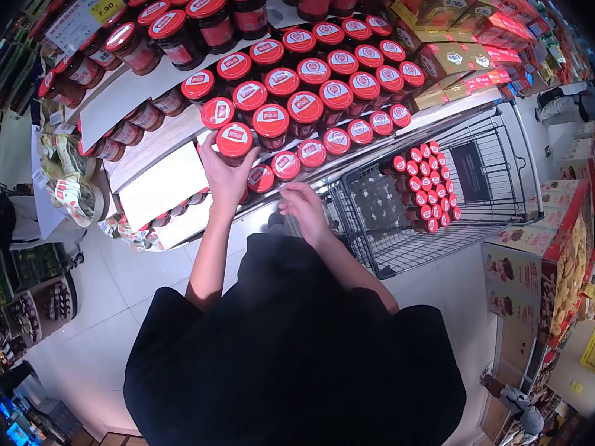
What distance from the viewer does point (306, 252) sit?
503 mm

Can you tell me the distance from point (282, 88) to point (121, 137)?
1.218 feet

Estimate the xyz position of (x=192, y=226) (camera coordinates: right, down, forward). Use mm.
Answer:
(-311, 10, 630)

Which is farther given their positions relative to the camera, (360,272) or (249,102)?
(360,272)

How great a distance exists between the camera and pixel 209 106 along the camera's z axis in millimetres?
368

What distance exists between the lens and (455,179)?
0.876 metres

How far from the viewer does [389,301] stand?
1.312ft

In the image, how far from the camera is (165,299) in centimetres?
32.9

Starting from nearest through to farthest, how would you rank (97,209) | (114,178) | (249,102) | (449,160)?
(249,102) → (97,209) → (114,178) → (449,160)

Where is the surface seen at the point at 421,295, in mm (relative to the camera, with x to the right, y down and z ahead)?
(1009, 579, 1601)

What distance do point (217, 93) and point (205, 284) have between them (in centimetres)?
37.7

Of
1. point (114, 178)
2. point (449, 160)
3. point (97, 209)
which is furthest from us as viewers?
point (449, 160)

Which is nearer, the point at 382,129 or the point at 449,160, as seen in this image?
the point at 382,129

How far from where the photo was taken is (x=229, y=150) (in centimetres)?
37.9

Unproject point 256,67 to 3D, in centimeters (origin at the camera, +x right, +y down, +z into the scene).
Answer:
(-7.9, -31.3, 37.9)

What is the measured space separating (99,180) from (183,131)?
11.52 inches

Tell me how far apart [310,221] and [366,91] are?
27.9 cm

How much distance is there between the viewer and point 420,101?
47.4 centimetres

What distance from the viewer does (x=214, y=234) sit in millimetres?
408

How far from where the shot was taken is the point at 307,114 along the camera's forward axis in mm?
381

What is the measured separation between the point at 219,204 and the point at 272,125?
17.0 cm

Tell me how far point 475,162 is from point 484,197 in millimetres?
151

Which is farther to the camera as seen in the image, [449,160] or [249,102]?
[449,160]
